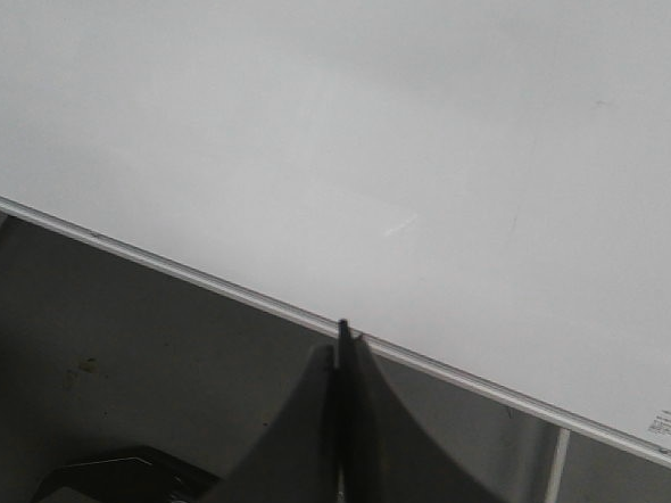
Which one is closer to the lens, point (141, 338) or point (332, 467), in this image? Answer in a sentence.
Point (332, 467) is closer to the camera.
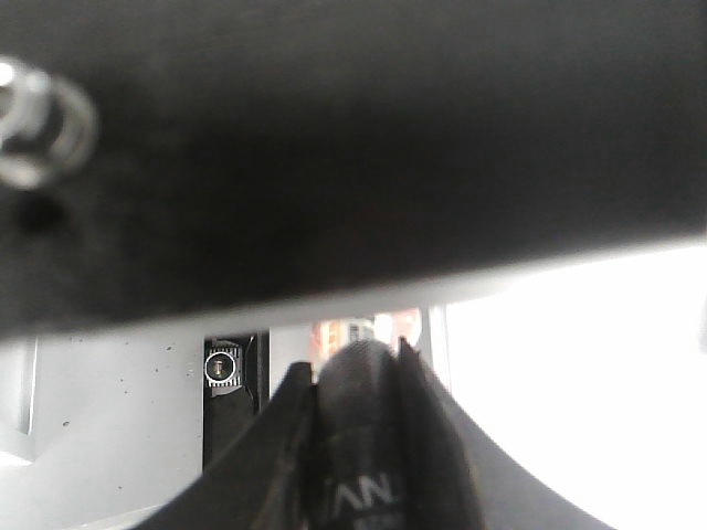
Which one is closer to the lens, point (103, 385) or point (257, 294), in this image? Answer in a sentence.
Point (257, 294) is closer to the camera.
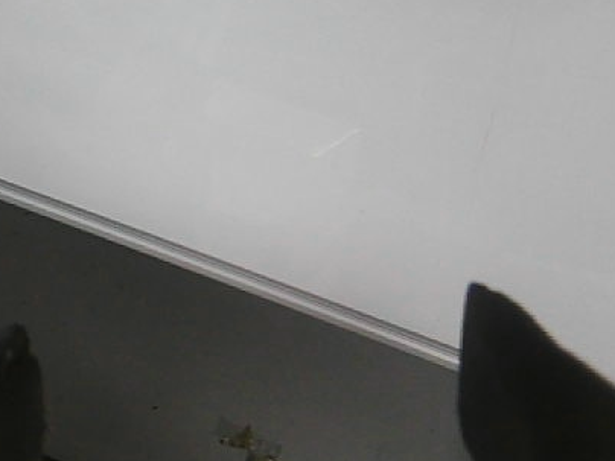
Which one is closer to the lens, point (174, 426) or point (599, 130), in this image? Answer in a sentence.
Point (599, 130) is closer to the camera.
